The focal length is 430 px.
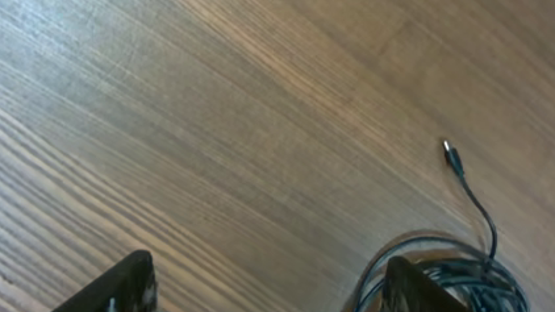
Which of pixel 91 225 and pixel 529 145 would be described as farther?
pixel 529 145

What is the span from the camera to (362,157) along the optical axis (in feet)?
1.043

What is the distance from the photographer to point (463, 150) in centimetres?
33.8

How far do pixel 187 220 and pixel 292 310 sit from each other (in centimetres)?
10.0

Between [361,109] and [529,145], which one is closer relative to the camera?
[361,109]

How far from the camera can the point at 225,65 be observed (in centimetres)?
28.9

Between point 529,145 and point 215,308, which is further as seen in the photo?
point 529,145

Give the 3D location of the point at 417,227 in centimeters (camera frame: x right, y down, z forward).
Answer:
(10.8, 5.4, 33.3)

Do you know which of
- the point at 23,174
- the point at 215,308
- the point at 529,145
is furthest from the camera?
the point at 529,145

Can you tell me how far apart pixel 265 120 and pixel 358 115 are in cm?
7.1

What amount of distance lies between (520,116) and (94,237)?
0.337 meters

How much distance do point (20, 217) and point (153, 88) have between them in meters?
0.115

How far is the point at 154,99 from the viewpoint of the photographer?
28.0 cm

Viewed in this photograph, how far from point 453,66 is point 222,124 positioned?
18.6cm

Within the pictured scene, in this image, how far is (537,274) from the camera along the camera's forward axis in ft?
1.192

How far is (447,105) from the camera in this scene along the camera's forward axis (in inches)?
13.08

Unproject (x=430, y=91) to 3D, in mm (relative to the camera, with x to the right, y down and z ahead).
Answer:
(118, -50, 328)

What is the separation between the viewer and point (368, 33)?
312 millimetres

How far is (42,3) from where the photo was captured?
259 millimetres

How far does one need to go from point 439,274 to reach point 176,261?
20.1 centimetres

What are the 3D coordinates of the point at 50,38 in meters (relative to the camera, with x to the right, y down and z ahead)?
(-0.143, -0.074, 0.262)

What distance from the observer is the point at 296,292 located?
12.34 inches

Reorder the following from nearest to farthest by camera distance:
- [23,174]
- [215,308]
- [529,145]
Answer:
[23,174] < [215,308] < [529,145]
